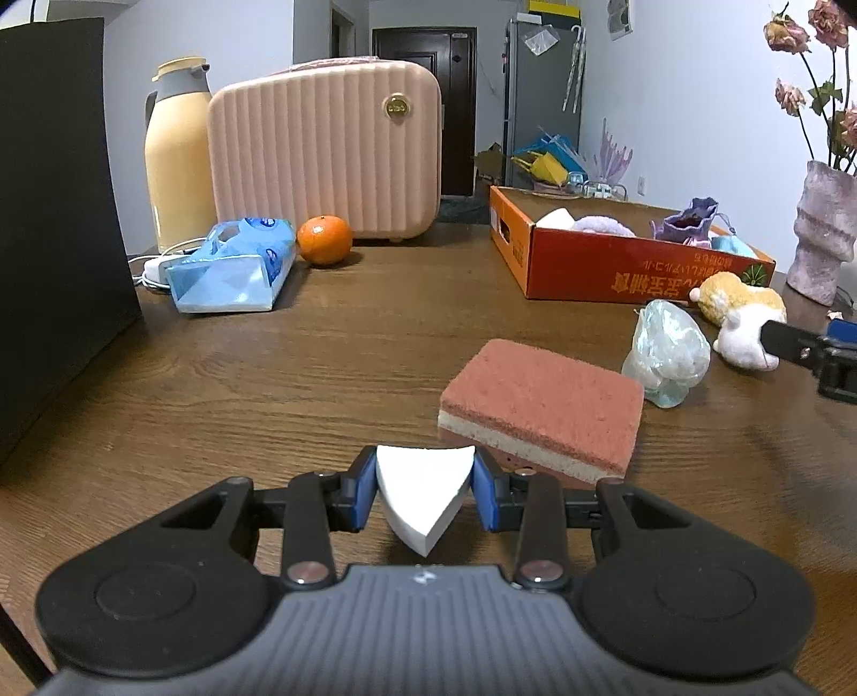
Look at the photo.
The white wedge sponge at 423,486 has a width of 0.026m.
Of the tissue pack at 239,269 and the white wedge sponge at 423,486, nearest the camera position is the white wedge sponge.
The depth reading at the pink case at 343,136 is 0.416m.
